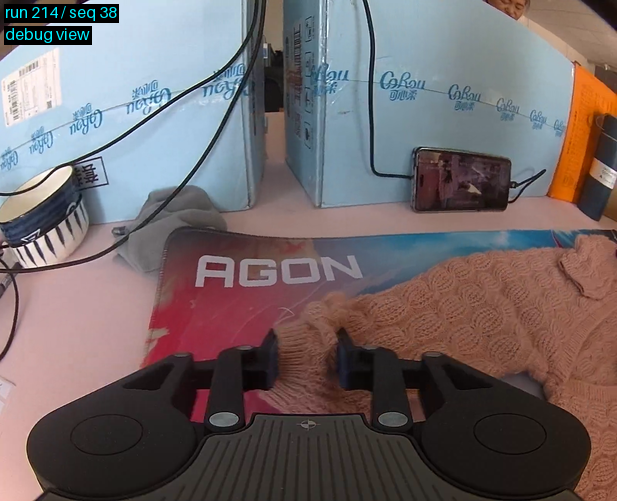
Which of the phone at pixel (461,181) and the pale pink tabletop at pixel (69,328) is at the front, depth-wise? The pale pink tabletop is in front.
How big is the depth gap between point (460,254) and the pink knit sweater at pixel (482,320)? Roughly 81 mm farther from the camera.
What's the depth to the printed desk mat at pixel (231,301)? Estimated at 195 mm.
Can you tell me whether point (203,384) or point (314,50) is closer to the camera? Point (203,384) is closer to the camera.
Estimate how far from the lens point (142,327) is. Maybe 175 mm.
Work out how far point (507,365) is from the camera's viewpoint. Depth: 137 mm.
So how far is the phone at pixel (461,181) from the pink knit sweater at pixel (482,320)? Around 203 mm, point to point.
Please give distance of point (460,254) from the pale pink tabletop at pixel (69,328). About 349 mm.
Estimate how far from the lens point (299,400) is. Roughly 128 mm from the viewpoint.
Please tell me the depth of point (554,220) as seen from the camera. It's 332 mm away.
